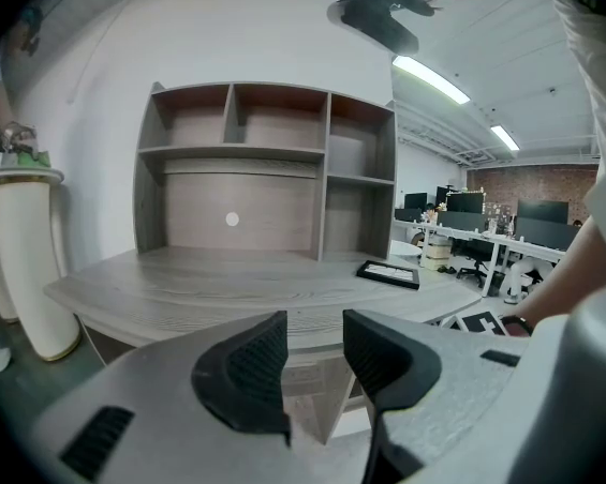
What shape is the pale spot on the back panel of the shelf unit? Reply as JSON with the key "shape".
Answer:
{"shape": "circle"}
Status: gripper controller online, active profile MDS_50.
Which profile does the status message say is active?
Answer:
The active profile is MDS_50.
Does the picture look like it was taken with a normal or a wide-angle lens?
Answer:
It looks like a wide-angle lens, as the view is very broad and bends towards the edges.
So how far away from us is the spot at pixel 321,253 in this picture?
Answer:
~50.2 centimeters
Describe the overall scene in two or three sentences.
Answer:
A grey wood-look desk with a shelf unit on top stands against a white wall, with a small black-framed item lying on it. Black gripper fingers reach in from the bottom of the view, and part of a person's arm shows on the right. Behind that is an office with white desks, monitors, ceiling lights and a brick wall.
